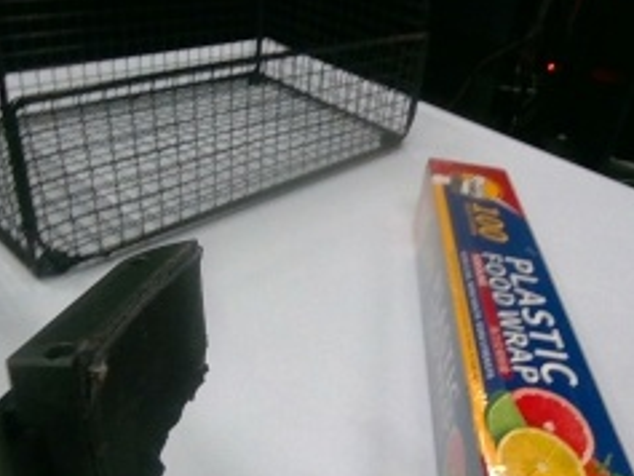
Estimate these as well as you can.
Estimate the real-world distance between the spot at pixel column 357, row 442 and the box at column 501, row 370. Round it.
approx 7 cm

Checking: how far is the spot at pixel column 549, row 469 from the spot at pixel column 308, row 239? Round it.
My estimate is 22 cm.

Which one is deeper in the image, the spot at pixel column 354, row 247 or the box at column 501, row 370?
Farther: the spot at pixel column 354, row 247

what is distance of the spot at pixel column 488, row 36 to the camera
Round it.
Depth: 155 cm.

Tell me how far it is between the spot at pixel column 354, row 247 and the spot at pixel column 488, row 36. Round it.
Somewhere around 138 cm.

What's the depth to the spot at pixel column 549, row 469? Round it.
18 cm from the camera.

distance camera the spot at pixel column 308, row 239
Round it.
Estimated at 38 cm.

